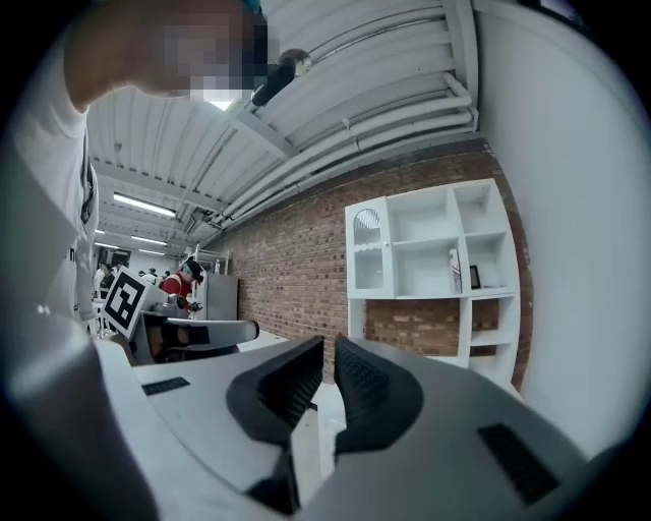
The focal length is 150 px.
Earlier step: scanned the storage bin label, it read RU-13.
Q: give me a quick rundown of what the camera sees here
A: It's a fisheye view of an indoor workspace, with a black two-jaw gripper at the bottom over a pale surface. A white shelving unit stands against a brick wall, and pipes run along a white corrugated ceiling. A person in white is close on the left with their face pixelated, and someone in red is further back.
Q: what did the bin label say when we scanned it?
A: It read RU-13.
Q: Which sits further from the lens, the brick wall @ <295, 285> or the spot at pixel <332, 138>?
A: the brick wall @ <295, 285>
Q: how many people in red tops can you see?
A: There is one person in a red top.
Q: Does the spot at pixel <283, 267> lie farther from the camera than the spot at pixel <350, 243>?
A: yes
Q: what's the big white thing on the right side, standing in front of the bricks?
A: It's a white shelving unit with open compartments and a small door.
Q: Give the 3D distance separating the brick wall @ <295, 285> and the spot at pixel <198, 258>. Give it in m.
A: roughly 1.97 meters
